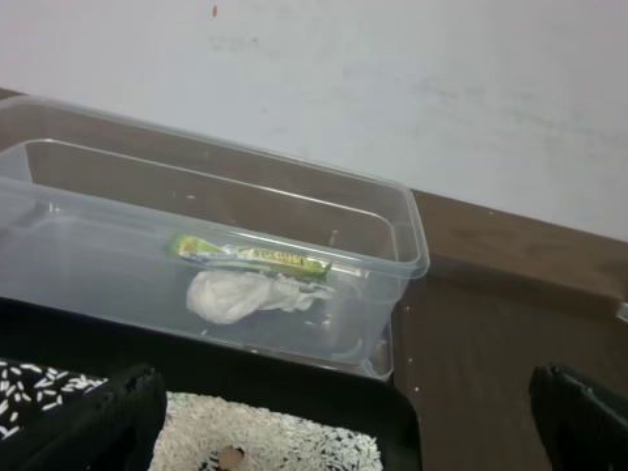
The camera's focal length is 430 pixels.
**how far is it point column 304, row 194 to point column 318, row 208
Report lengths in cm. Format: JSON**
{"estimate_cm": 1.9}

**Determine whether point column 97, row 141 is positioned at a distance of less than 86 centimetres from the camera. Format: JSON**
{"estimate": true}

**Which is the more distant of point column 531, row 436 and point column 304, row 194? Format: JSON**
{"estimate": "point column 304, row 194"}

**Find the depth of point column 215, row 304. Report lengths in cm. Format: JSON**
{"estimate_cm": 28.2}

**Seen from the camera, which is farther off, point column 624, row 259 or point column 88, row 441? Format: JSON**
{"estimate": "point column 624, row 259"}

**Please tell me the depth of point column 318, row 208 as seen from the camera. Report lengths in cm. Format: JSON**
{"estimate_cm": 39.8}

**Measure the straight-line distance from point column 97, row 141 to point column 531, row 436. Report lengths in cm. Format: JSON**
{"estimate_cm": 41.6}

